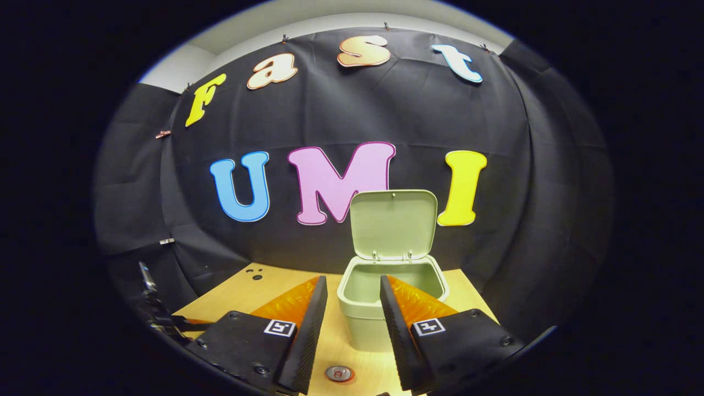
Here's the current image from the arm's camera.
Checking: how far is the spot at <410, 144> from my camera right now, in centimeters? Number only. 49.2
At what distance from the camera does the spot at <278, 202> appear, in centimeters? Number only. 61.7
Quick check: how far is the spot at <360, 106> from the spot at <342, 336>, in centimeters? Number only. 79.3
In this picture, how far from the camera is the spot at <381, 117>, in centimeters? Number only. 47.7
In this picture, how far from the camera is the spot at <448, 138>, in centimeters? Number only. 46.1
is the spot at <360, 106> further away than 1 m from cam Nope.
